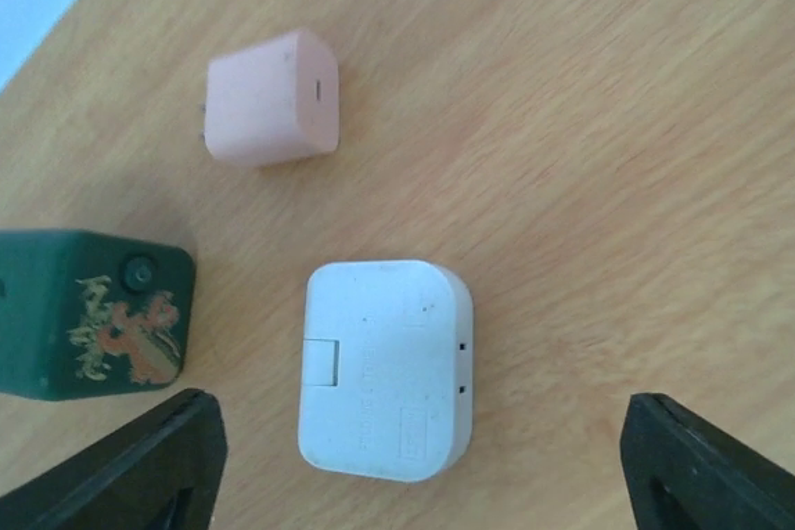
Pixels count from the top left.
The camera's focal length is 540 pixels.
[request] Hauling the green cube near (85,309) over to the pink adapter near (273,92), which side of the green cube near (85,309) is the leading side, left or right?
[reply] Right.
[request] In a top-to-bottom list of what's in the photo, would the green cube near (85,309) be placed after the pink adapter near (273,92)?
[reply] Yes.
